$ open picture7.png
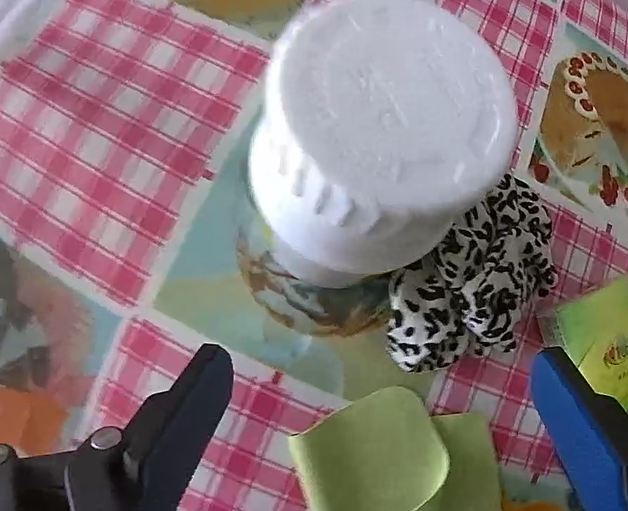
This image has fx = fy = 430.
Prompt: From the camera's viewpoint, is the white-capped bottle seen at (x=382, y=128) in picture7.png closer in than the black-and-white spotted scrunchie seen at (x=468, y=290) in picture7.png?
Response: Yes.

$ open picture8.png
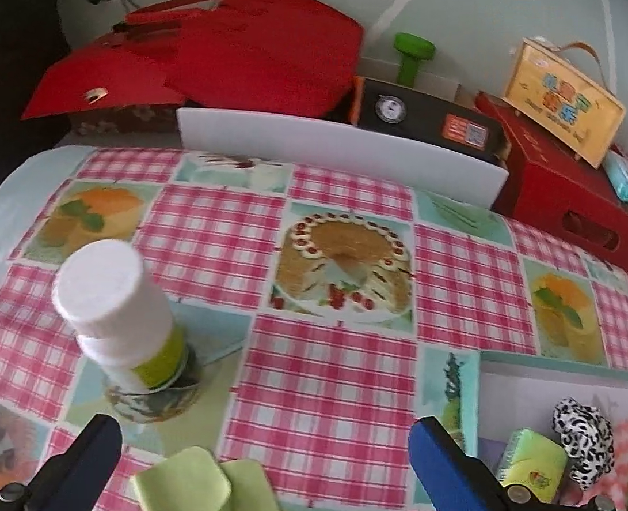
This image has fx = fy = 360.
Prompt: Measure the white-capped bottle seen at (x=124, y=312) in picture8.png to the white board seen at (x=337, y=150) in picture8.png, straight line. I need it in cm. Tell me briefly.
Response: roughly 31.9cm

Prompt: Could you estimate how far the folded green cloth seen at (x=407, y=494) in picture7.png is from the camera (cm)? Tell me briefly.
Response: 15.0cm.

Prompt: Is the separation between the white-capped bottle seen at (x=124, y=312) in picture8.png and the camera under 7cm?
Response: No.

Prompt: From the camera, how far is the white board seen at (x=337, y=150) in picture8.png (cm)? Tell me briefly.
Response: Depth: 40.2cm.

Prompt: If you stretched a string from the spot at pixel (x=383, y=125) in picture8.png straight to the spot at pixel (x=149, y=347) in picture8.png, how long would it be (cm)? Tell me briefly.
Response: It's about 33.2cm.

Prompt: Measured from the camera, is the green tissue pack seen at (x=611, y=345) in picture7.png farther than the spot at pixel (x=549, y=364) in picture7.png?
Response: Yes.

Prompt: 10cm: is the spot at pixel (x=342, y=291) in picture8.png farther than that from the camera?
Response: Yes.

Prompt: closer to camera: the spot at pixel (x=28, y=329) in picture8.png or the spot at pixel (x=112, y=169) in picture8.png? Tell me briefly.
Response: Should be the spot at pixel (x=28, y=329) in picture8.png.

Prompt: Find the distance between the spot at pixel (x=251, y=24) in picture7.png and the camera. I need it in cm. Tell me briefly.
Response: 18.2cm from the camera.

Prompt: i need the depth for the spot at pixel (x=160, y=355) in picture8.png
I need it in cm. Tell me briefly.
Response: Maybe 17.8cm.

